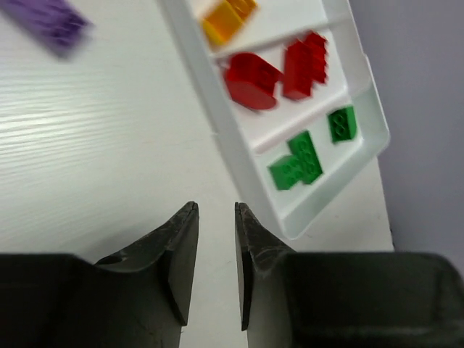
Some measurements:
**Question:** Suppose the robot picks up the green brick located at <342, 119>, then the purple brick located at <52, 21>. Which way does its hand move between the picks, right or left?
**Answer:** left

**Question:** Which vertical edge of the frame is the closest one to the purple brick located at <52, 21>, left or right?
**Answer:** left

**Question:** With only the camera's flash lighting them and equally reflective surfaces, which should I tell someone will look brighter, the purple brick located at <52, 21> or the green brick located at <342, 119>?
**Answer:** the purple brick

